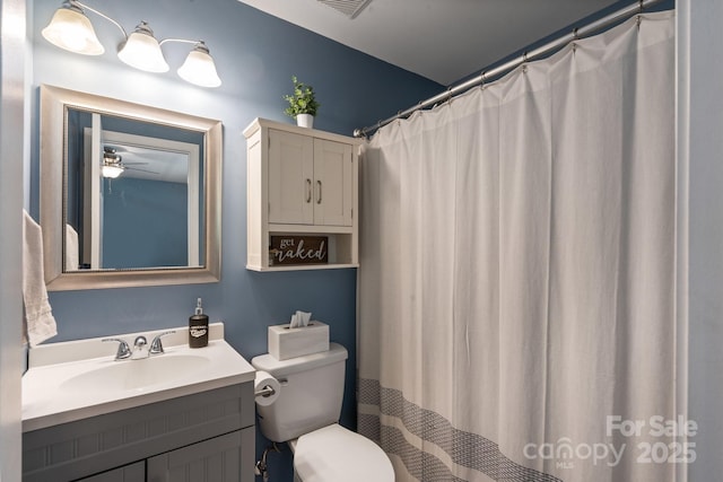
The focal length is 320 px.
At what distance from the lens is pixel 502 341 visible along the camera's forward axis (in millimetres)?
1178

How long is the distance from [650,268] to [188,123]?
1.72 m

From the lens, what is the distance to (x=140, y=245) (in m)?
1.32

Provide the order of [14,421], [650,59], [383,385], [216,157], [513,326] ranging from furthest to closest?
1. [383,385]
2. [216,157]
3. [513,326]
4. [650,59]
5. [14,421]

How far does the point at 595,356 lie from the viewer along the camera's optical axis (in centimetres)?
97

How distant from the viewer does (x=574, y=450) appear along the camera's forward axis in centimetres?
101

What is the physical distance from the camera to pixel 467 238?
1335mm

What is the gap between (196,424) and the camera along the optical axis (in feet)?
3.37

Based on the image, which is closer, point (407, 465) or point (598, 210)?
point (598, 210)

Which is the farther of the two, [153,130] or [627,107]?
[153,130]

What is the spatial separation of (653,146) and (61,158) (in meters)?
1.91

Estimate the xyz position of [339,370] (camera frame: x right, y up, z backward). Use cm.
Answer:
(-11, -65, -161)

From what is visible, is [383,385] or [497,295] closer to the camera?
[497,295]

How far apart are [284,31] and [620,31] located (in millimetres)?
1436

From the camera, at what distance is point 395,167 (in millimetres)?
1670

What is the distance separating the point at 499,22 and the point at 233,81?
1402 mm

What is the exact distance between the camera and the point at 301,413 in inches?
58.9

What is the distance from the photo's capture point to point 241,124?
1533 millimetres

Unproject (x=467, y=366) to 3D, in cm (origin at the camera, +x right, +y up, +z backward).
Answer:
(43, -52, -133)

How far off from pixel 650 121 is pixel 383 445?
178 centimetres

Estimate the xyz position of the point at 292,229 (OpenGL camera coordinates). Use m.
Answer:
(-0.32, 0.05, -1.49)

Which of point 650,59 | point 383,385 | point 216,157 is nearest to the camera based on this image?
point 650,59

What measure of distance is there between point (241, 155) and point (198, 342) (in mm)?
859
